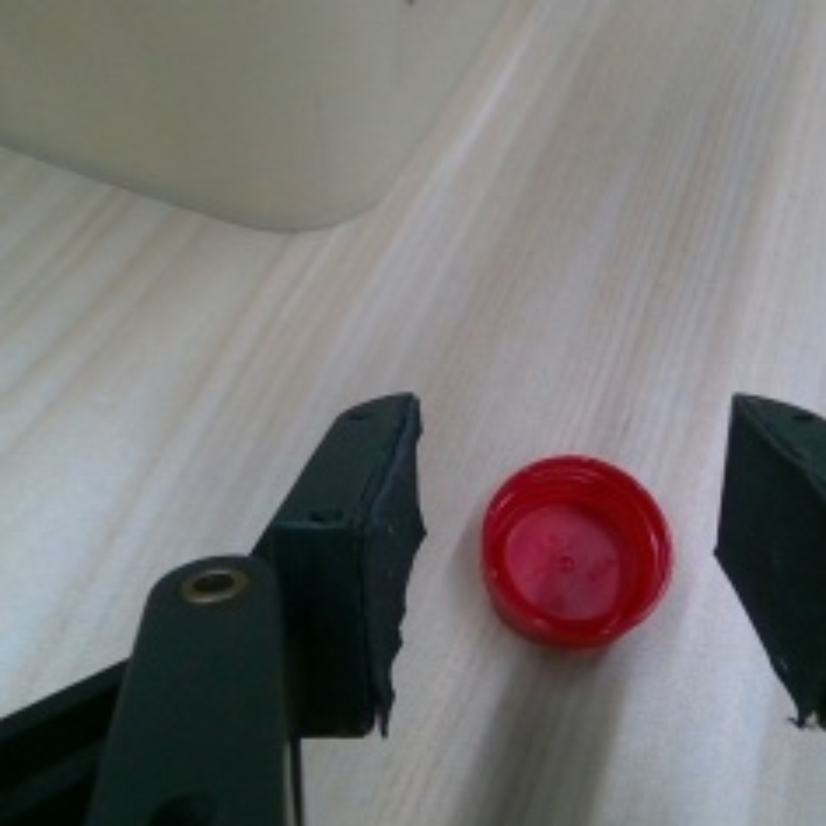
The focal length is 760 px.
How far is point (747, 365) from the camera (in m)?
0.17
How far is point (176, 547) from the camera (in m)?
0.14
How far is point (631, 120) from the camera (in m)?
0.21
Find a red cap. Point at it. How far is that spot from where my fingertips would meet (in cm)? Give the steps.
Where the fingertips would meet: pixel (575, 470), depth: about 11.4 cm
Red cap: pixel (575, 533), depth: about 14.1 cm
Ahead = object depth - fingertip depth = 14.1 - 11.4 = 2.7 cm
Right of the fingertips: about 0.2 cm
Down from the fingertips: about 1.3 cm
Total distance = sqrt(ahead^2 + right^2 + down^2) = sqrt(2.7^2 + 0.2^2 + 1.3^2) = 3.0 cm
